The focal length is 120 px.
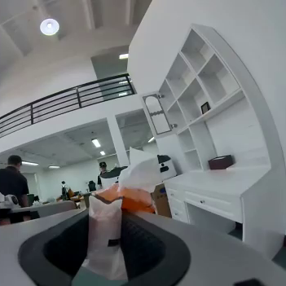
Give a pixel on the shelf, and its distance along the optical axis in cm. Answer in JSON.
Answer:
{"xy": [200, 93], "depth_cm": 136.3}

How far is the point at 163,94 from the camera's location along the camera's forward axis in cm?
173.2

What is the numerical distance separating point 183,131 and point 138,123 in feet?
9.432

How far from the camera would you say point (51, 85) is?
9.722 feet

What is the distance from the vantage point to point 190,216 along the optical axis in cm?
105.8

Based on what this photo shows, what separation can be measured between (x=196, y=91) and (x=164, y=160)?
3.934 ft

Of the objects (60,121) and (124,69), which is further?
(124,69)

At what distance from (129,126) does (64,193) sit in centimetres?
497.4

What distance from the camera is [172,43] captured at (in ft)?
4.600

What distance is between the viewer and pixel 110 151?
631.1cm

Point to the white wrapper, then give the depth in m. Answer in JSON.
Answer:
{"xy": [107, 235], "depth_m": 0.085}

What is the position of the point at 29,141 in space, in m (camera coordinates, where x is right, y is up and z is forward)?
(-2.983, 0.085, 2.380)

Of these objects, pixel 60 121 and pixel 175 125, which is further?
pixel 60 121

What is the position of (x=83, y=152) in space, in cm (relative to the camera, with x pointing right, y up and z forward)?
(-281.4, -46.2, 537.0)

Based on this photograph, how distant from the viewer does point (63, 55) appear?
10.148 ft

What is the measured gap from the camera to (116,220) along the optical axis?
0.296ft

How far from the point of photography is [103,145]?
5.385 meters

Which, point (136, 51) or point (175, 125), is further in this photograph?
point (136, 51)

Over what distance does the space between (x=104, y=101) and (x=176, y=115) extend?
81.04 inches
